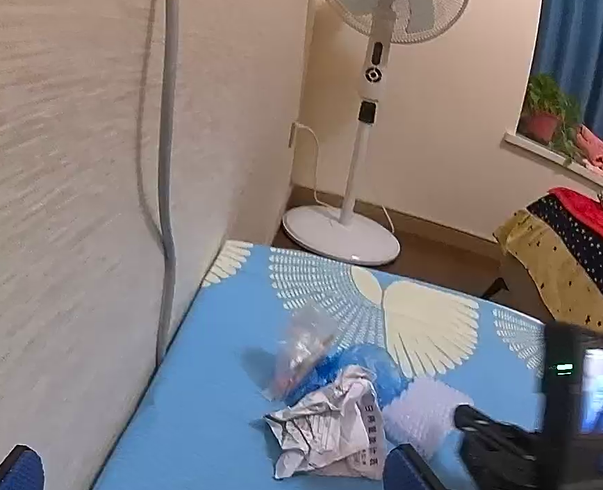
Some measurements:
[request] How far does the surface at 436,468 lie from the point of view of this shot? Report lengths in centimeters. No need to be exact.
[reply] Looks like 30 centimeters.
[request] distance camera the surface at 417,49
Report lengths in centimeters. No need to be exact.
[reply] Maybe 135 centimeters.
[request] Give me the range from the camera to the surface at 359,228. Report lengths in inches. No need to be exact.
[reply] The depth is 56 inches.
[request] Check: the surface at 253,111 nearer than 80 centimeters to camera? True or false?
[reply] True
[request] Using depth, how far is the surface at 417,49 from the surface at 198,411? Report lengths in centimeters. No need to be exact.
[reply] That's roughly 141 centimeters.
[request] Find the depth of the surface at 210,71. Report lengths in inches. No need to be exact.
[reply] About 13 inches from the camera.
